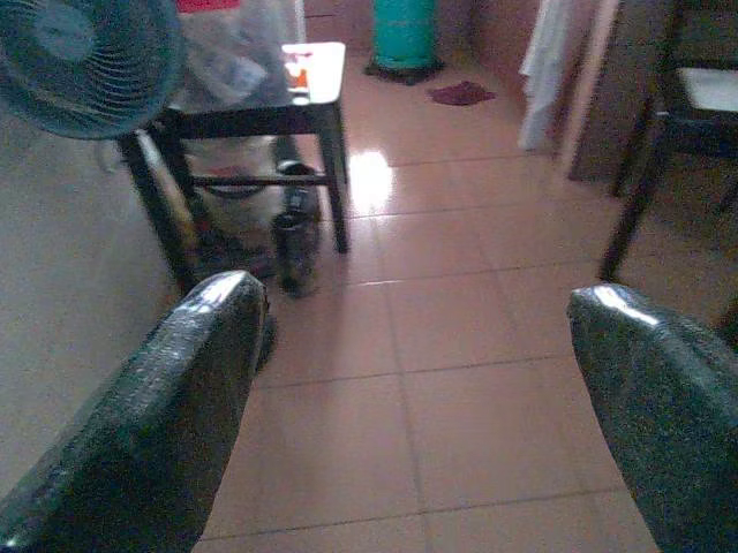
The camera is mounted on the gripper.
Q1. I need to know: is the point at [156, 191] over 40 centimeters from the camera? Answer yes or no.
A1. Yes

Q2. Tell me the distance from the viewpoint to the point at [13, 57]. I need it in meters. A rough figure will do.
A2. 0.54 meters

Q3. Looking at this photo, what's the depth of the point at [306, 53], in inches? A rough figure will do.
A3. 45 inches

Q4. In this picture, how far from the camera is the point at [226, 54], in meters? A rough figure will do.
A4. 0.86 meters

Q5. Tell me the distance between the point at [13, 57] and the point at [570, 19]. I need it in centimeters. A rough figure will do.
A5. 128 centimeters

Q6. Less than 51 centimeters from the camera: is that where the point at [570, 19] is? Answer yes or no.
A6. No

